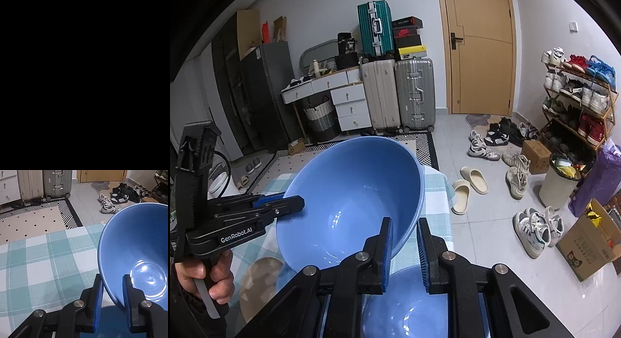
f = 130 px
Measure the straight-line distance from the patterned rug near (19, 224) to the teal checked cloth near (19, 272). ~134.4 cm
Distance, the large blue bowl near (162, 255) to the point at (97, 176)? About 275.1 cm, straight-line.
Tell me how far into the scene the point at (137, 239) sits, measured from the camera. That's 19.9 cm.
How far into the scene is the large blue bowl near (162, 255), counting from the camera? Close to 20.2 cm.
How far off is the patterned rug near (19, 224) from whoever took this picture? Its depth is about 155.5 cm.
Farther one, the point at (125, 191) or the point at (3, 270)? The point at (125, 191), it's more distant.
